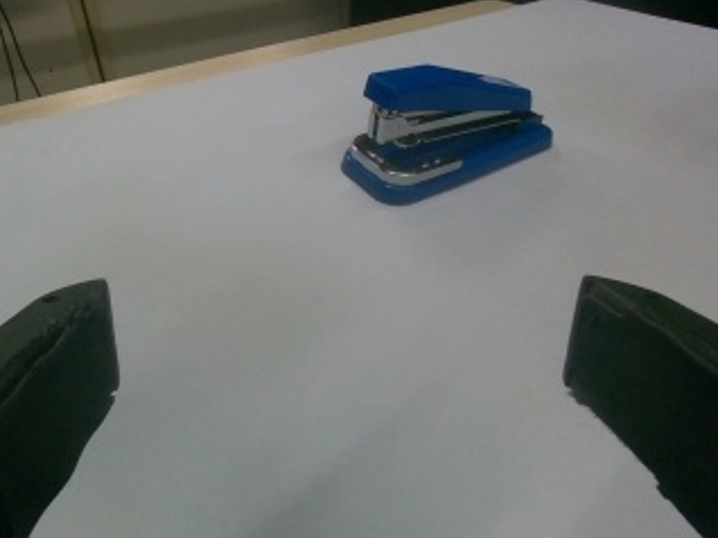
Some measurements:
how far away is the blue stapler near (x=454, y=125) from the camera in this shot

281 millimeters

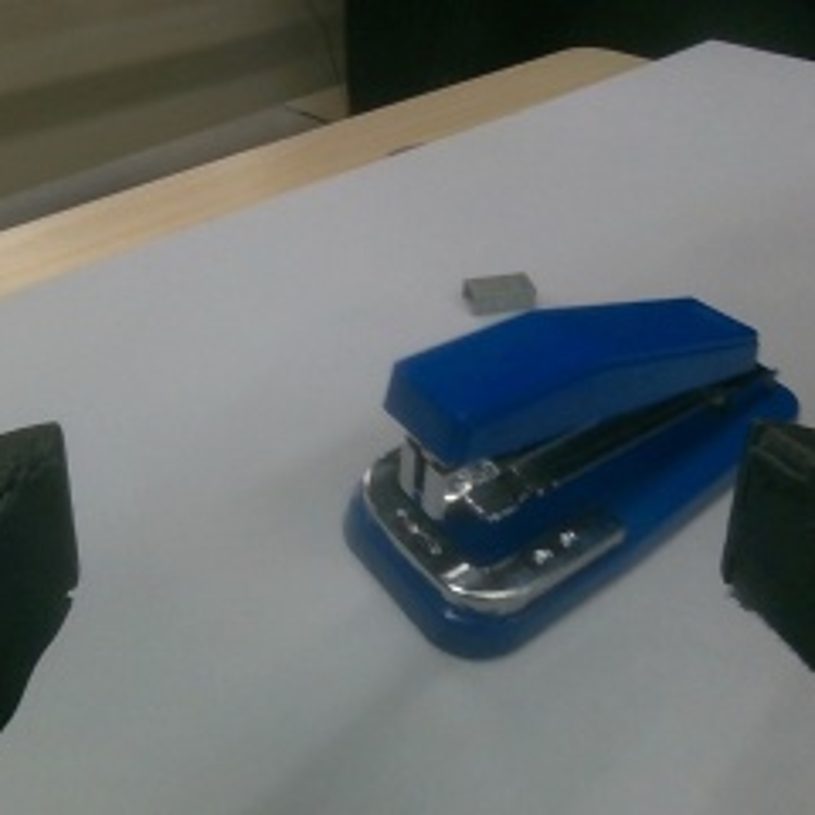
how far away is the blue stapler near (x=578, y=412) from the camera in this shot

161 millimeters

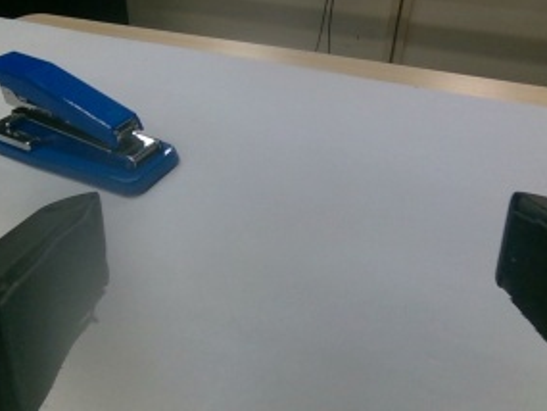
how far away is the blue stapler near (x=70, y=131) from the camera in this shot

265 millimeters

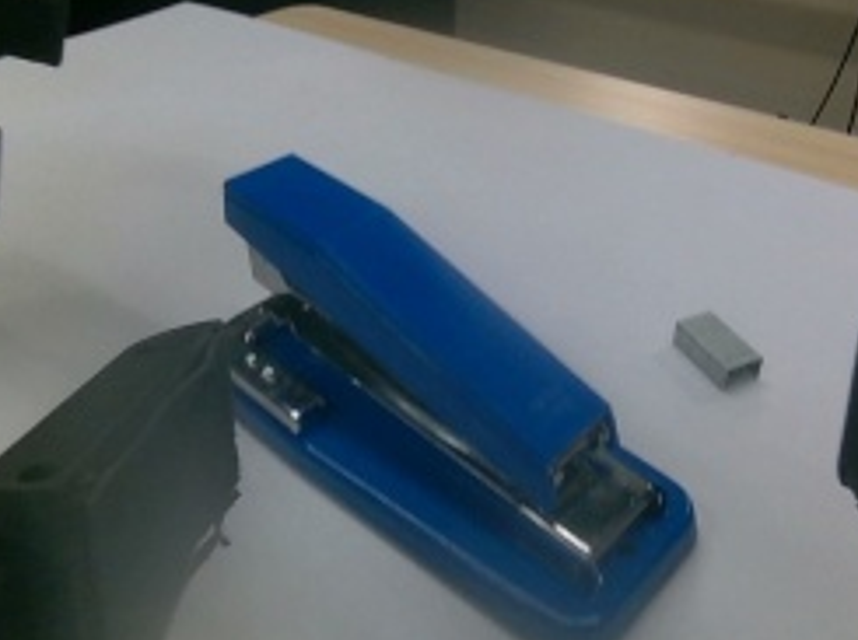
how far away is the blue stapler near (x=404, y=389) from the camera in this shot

179 millimeters

